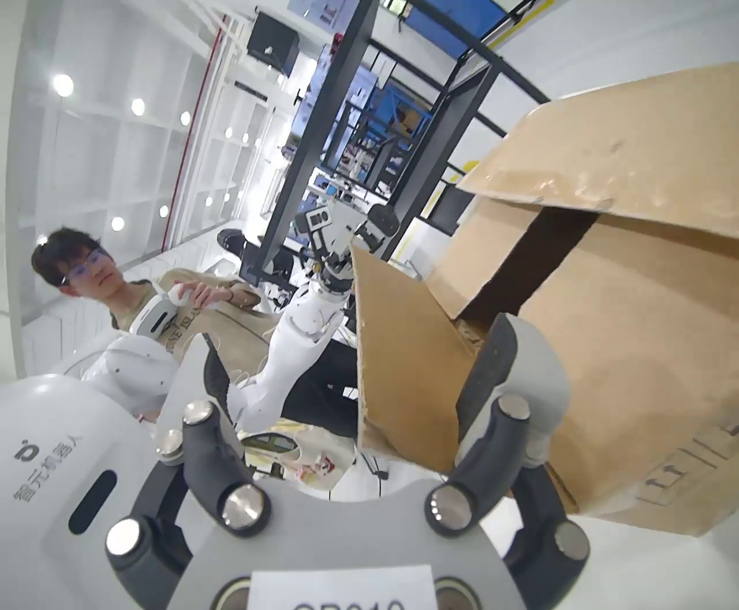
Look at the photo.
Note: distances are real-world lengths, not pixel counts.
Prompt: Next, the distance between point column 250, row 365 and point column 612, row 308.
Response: 859mm

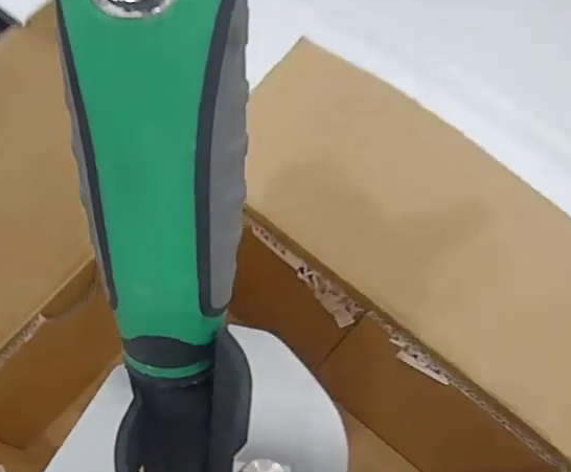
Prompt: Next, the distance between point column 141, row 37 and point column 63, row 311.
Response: 281mm

